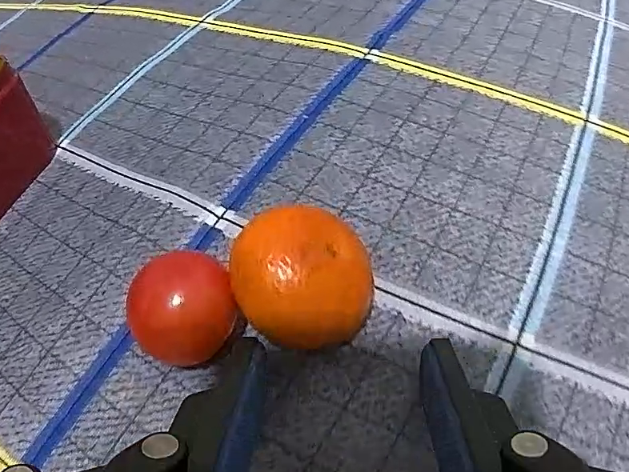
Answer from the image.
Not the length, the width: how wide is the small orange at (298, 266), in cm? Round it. 4 cm
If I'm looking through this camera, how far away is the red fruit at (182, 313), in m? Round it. 0.11 m
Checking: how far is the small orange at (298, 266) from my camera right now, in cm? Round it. 11 cm
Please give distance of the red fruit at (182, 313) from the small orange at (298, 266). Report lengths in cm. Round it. 3 cm
